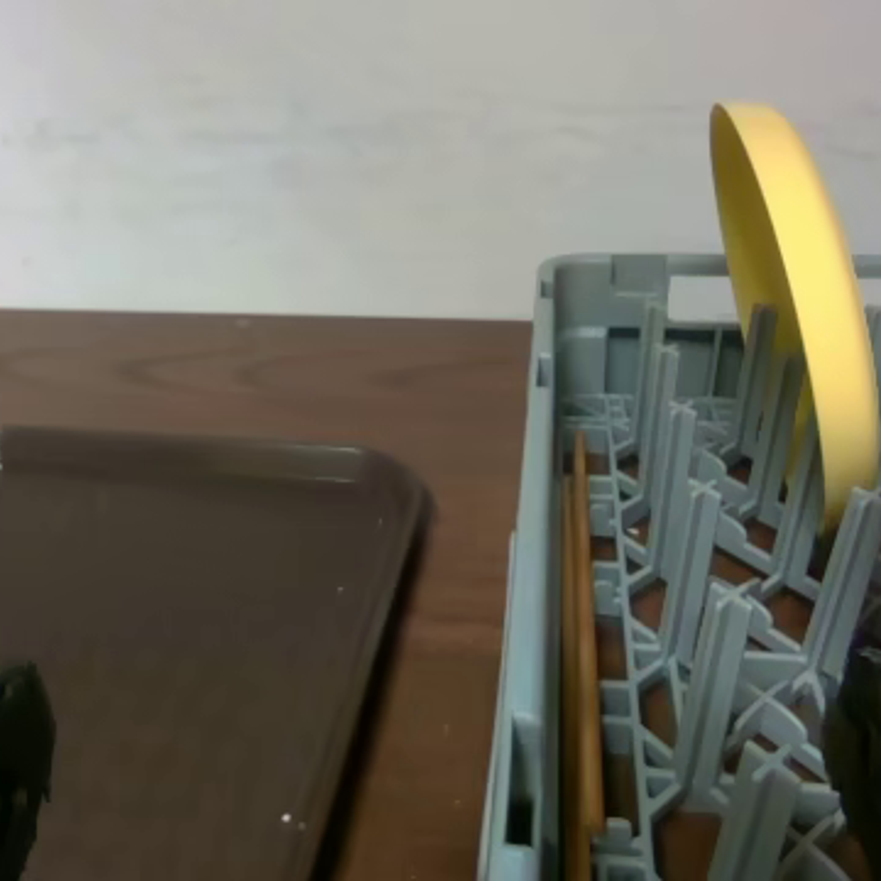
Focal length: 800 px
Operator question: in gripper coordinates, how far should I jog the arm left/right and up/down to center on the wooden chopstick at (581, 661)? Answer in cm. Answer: right: 5.6 cm and down: 12.4 cm
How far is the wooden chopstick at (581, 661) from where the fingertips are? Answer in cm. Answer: 20.8 cm
